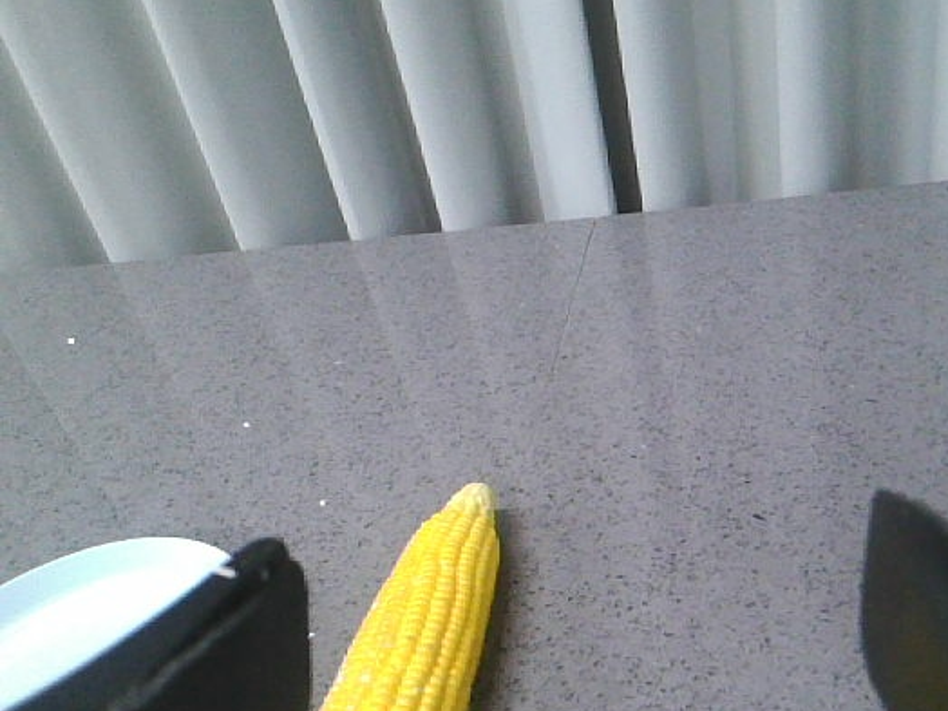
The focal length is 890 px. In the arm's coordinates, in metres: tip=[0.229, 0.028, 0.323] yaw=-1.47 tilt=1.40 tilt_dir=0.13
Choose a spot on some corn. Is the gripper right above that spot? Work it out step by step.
Corn: pixel (411, 668)
Going straight down, the gripper lands: below the picture
Gap right in the picture ≈ -0.097 m
Gap up in the picture ≈ 0.136 m
Picture right, in the arm's axes = (cos(yaw), sin(yaw)) = (cos(-1.47), sin(-1.47)) = (0.101, -0.995)
Picture up, in the arm's axes = (-sin(yaw), cos(yaw)) = (0.995, 0.101)
Move = gap right × picture right + gap up × picture up = -0.097 × (0.101, -0.995) + 0.136 × (0.995, 0.101) = (0.126, 0.110) m
Goal = tip + move = (0.229, 0.028) + (0.126, 0.110) = (0.355, 0.138) m
Distance to move = √(0.126² + 0.110²) = 0.167 m
Lined up (within 0.02 m)? 0.167 ≥ 0.02, so no
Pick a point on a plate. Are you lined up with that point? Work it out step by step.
Plate: pixel (71, 597)
Going straight down, the gripper lands: below the picture
Gap right in the picture ≈ -0.294 m
Gap up in the picture ≈ 0.234 m
Picture right, in the arm's axes = (cos(yaw), sin(yaw)) = (cos(-1.47), sin(-1.47)) = (0.101, -0.995)
Picture up, in the arm's axes = (-sin(yaw), cos(yaw)) = (0.995, 0.101)
Move = gap right × picture right + gap up × picture up = -0.294 × (0.101, -0.995) + 0.234 × (0.995, 0.101) = (0.203, 0.316) m
Goal = tip + move = (0.229, 0.028) + (0.203, 0.316) = (0.432, 0.344) m
Distance to move = √(0.203² + 0.316²) = 0.376 m
Lined up (within 0.02 m)? 0.376 ≥ 0.02, so no
